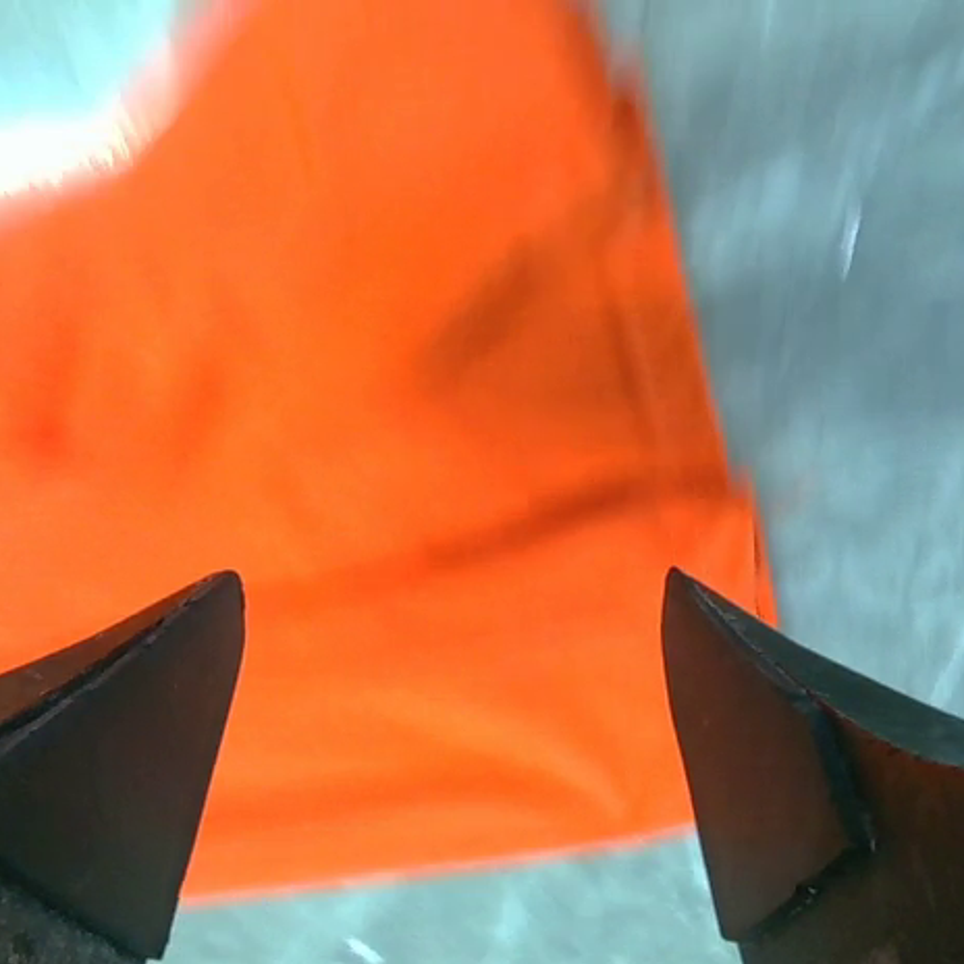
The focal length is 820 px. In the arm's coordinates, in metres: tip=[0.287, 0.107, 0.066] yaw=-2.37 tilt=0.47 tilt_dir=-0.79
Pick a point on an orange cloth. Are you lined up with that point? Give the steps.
Orange cloth: pixel (362, 354)
Spot straight below the gripper: (459, 478)
Gap right in the image ≈ -0.022 m
Gap up in the image ≈ 0.032 m
Image right, in the arm's axes = (cos(yaw), sin(yaw)) = (cos(-2.37), sin(-2.37)) = (-0.717, -0.697)
Image up, in the arm's axes = (-sin(yaw), cos(yaw)) = (0.697, -0.717)
Move = gap right * image right + gap up * image up = -0.022 * (-0.717, -0.697) + 0.032 * (0.697, -0.717) = (0.038, -0.008) m
Target = tip + move = (0.287, 0.107) + (0.038, -0.008) = (0.325, 0.099) m
Distance to move = sqrt(0.038^2 + (-0.008)^2) = 0.039 m
Lined up (within 0.02 m)? 0.039 >= 0.02, so no
